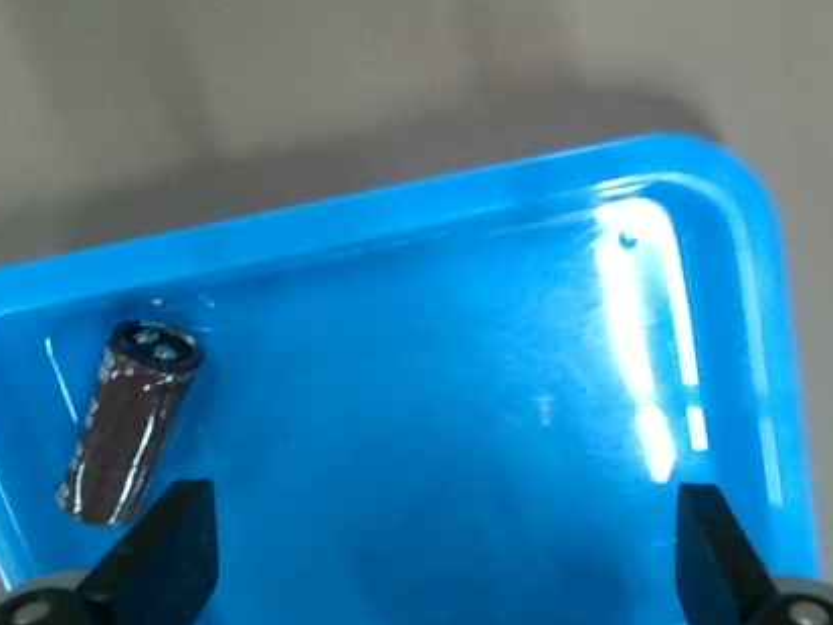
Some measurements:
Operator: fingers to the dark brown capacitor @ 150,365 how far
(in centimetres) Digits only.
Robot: 12.1
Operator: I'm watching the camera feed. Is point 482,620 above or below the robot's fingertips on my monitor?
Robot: below
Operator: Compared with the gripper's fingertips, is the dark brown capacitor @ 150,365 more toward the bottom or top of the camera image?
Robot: top
